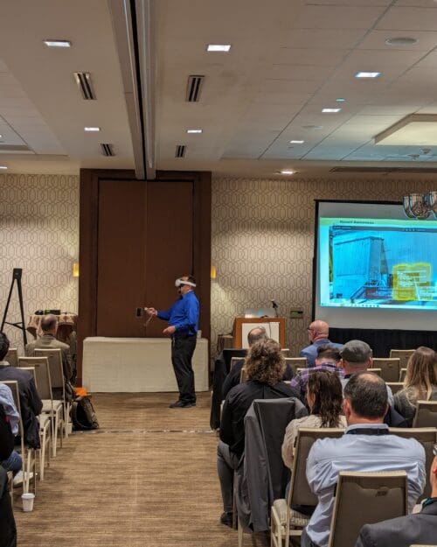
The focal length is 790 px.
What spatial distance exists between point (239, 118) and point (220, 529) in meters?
4.62

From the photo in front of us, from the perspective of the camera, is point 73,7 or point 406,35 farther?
point 406,35

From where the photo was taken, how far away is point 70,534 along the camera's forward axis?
5.20 metres

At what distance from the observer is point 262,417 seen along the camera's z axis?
458 cm

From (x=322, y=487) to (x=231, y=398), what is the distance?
1.66 metres

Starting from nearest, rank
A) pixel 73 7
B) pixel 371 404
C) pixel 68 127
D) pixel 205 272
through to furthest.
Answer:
pixel 371 404
pixel 73 7
pixel 68 127
pixel 205 272

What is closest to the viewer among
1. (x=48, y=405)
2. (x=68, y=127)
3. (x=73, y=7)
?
(x=73, y=7)

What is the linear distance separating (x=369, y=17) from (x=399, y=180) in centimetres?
880

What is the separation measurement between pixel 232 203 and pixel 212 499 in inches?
331

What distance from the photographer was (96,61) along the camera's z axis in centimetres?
616

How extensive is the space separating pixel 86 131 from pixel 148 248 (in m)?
3.60

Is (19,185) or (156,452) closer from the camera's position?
(156,452)

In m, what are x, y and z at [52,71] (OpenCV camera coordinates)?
(-1.36, -1.65, 6.50)

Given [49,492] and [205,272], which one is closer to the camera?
[49,492]

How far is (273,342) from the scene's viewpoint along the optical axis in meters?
5.12

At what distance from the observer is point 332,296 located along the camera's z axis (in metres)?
12.9

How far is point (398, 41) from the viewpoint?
618 cm

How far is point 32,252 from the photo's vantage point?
1370 centimetres

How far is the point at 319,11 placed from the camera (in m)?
5.47

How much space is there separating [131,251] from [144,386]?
7.55ft

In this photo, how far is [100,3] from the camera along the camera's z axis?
4867 millimetres

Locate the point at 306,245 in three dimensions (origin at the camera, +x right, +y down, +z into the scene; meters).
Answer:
(1.56, -0.50, 14.11)

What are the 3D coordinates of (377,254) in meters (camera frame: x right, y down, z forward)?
(2.59, -0.31, 12.96)
